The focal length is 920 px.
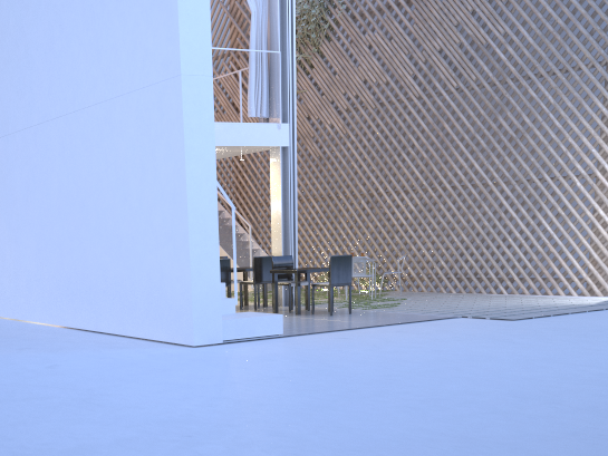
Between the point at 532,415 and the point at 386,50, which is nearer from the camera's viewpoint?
the point at 532,415

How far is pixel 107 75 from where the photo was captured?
237 inches

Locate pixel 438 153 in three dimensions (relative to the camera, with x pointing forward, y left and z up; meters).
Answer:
(10.83, -1.41, 0.70)

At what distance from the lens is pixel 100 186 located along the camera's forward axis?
6.18 meters

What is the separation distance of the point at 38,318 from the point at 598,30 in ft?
15.5

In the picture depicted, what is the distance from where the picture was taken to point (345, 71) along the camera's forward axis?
9.98 meters

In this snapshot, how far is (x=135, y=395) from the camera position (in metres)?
3.69

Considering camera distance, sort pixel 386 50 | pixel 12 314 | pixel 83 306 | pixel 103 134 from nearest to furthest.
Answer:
pixel 103 134
pixel 83 306
pixel 12 314
pixel 386 50

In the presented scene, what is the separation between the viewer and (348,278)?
7.00 metres

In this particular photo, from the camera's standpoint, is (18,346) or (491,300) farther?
(491,300)

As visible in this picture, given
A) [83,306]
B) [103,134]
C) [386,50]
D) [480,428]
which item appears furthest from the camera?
[386,50]

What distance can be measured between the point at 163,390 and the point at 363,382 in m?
0.82

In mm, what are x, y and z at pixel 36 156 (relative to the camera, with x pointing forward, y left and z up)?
(7052, 1928, 501)

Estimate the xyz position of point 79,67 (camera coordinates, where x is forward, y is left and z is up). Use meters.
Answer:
(6.33, 1.41, 0.95)

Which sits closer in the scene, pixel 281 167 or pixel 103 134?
pixel 103 134

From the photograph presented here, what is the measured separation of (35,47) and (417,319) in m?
3.19

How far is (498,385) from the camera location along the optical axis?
12.1 ft

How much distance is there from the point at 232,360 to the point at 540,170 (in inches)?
173

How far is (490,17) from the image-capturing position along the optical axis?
28.7ft

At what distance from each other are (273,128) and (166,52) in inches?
101

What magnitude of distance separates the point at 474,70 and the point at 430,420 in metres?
6.18

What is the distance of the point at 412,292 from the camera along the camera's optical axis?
910 cm

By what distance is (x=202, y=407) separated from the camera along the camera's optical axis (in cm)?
337
